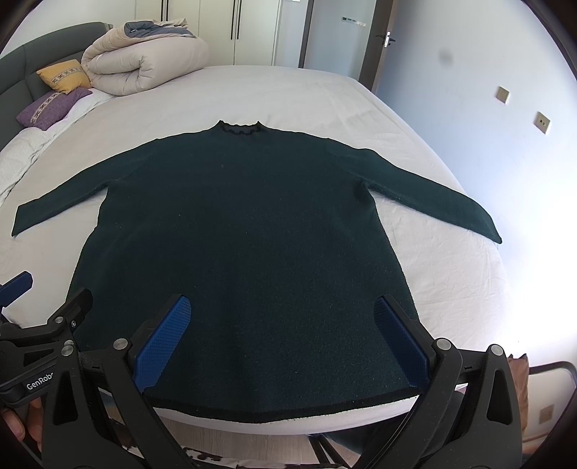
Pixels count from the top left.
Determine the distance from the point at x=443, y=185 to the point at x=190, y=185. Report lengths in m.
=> ~0.660 m
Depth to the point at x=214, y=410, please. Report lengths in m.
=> Close to 0.193 m.
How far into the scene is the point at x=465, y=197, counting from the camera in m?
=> About 0.513 m from the camera.
